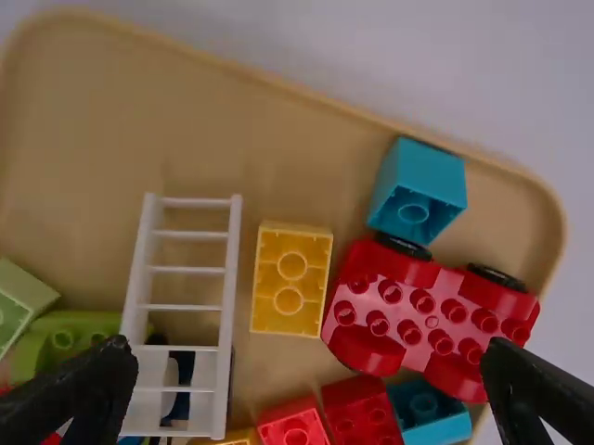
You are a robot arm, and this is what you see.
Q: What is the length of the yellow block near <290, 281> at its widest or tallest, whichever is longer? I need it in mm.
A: 50 millimetres, roughly.
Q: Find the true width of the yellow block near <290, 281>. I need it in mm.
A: Around 33 millimetres across.
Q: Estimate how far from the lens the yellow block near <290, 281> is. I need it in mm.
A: 164 millimetres or so.
